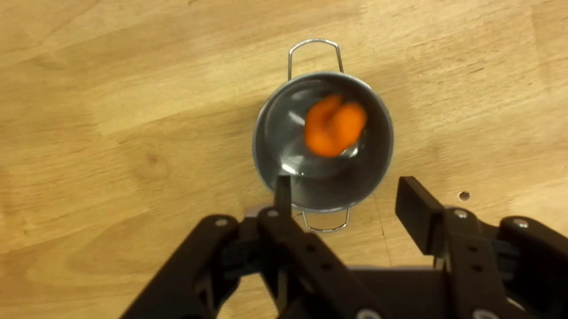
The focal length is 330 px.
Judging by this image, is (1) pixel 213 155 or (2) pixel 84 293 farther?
(2) pixel 84 293

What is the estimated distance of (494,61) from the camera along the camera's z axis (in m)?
0.271

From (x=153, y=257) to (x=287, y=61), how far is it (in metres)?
0.220

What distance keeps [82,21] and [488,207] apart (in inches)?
15.15

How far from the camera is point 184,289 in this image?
3.35 inches

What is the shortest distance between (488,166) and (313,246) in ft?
0.858

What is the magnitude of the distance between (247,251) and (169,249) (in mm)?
222

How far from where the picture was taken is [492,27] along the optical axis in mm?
265

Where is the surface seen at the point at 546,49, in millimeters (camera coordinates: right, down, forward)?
(215, -92, 269)

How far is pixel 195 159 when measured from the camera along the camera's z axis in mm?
289

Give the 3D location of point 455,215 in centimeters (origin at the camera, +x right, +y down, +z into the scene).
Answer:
(6.4, 2.0, 12.2)

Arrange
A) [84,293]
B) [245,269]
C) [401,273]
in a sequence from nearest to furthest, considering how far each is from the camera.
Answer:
1. [401,273]
2. [245,269]
3. [84,293]

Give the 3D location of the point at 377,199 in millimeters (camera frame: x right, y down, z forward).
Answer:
(84, 35, 298)

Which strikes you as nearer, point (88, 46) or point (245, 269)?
point (245, 269)

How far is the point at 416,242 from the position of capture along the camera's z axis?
143mm

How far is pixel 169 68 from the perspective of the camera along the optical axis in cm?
27.1

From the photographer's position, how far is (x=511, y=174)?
0.293 meters

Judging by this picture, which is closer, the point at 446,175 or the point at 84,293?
the point at 446,175

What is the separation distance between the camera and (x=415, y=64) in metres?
0.271

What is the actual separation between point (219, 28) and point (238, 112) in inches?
2.70

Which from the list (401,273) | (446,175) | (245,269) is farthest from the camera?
(446,175)

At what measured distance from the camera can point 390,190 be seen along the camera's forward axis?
296 mm

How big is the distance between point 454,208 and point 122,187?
0.270m
